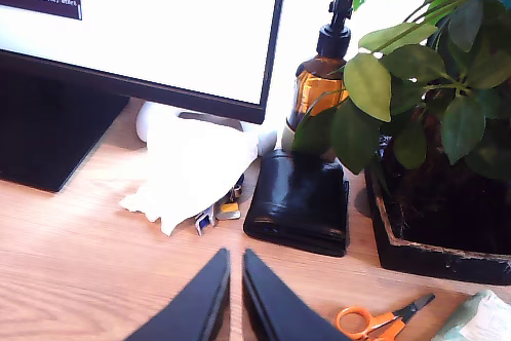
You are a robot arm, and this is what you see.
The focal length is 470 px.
If the gripper were lined up over the white tissue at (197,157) but meant to reach the black wallet-like pouch, which way should it shift in the image, right or left?
[1] left [2] right
[2]

If you stood facing the lens, would the green potted plant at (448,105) be on your right compared to the black wallet-like pouch?
[1] no [2] yes
[1]

With scissors working up from the picture's bottom, which of the white tissue or the green potted plant do they reach first?
[1] the green potted plant [2] the white tissue
[2]

With y growing downward, would a filter keeping objects whose y is greater than the y of the green potted plant keep the white tissue?
[1] no [2] yes
[2]

After mirroring the image left-to-right, would the white tissue sit to the left or right of the green potted plant?
[1] left [2] right
[2]

Of the statements the green potted plant is nearer or the white tissue is nearer, regarding closeness to the lens, which one is an error?
[1] the white tissue is nearer [2] the green potted plant is nearer
[1]

